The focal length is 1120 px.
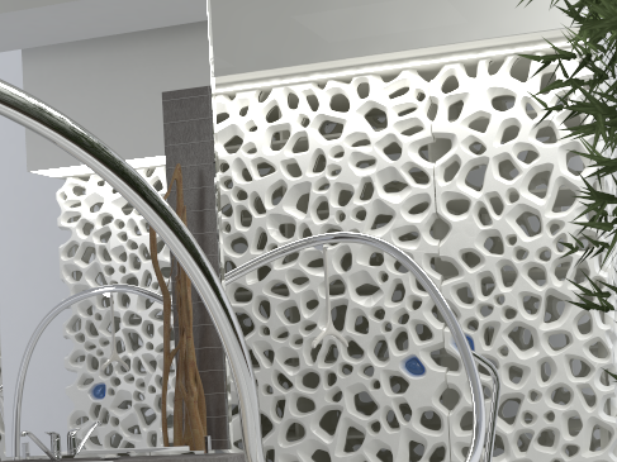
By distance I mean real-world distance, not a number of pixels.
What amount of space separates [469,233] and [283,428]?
170cm

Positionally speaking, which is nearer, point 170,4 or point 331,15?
point 170,4

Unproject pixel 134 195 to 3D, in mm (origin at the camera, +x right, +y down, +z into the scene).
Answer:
(-361, -72, 2421)

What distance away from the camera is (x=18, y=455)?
5068 mm

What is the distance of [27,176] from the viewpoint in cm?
517

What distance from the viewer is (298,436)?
23.8ft

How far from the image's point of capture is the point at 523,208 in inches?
259

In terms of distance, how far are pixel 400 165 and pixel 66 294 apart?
8.32 ft

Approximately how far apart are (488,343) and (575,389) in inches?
56.5

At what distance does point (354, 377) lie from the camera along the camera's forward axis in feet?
22.5

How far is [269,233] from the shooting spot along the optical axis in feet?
23.5

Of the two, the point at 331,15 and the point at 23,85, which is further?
the point at 331,15

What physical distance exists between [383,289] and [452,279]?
0.44 meters

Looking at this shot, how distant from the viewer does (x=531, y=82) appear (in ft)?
21.7

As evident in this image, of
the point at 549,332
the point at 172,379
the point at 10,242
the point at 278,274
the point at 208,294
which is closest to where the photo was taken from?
the point at 208,294

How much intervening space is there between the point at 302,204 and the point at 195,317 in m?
2.98

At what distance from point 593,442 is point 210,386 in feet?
11.8

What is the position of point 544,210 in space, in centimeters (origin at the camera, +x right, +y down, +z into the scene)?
(138, -12, 650)

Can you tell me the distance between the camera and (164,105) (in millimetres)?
4927

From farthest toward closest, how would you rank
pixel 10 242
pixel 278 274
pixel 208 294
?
pixel 278 274 → pixel 10 242 → pixel 208 294

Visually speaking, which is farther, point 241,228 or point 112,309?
point 241,228

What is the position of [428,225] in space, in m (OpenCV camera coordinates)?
(0.73, -0.03, 6.80)

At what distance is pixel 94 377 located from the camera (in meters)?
4.95
